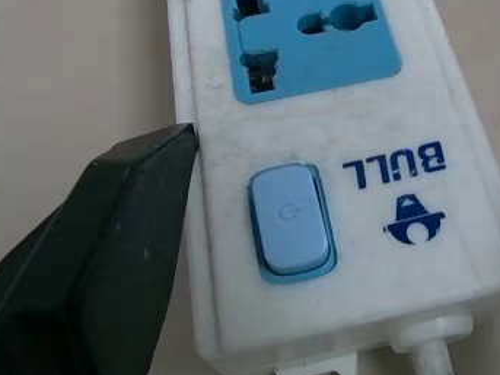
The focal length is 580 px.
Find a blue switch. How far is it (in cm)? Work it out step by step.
Pixel: (293, 235)
Edge pixels: (279, 166), (302, 280)
Apparent span = sqrt((302 - 279)**2 + (280 - 166)**2) = 116 px
True span ~ 2.0 cm
Depth = focal length * true span / apparent span = 580 * 2.0 / 116 = 10.0 cm
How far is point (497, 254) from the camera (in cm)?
9.7
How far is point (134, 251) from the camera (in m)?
0.073
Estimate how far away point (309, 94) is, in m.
0.111
